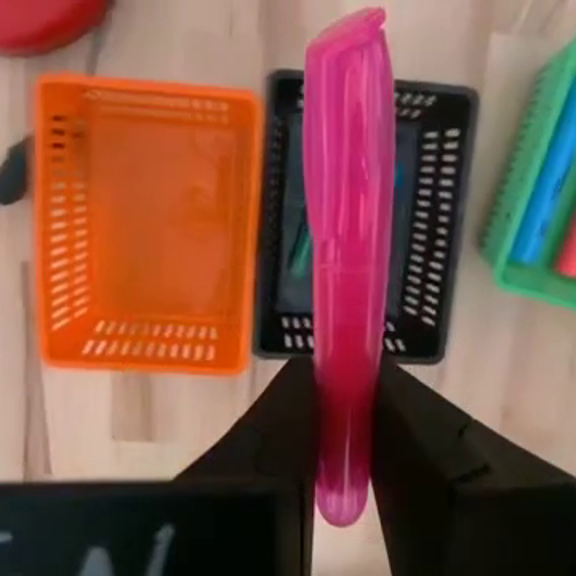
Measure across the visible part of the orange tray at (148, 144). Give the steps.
Actual size ≈ 14.8 cm
Opposite edges: (137, 368), (150, 82)
Size in pixels = √((150 - 137)² + (368 - 82)²) = 286 px
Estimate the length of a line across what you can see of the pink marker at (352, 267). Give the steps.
Actual size ≈ 1.2 cm
Opposite edges: (314, 267), (388, 267)
Size in pixels = 388 - 314 = 74 px
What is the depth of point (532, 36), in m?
0.32
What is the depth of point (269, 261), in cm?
31.9
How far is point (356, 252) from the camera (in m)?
0.08
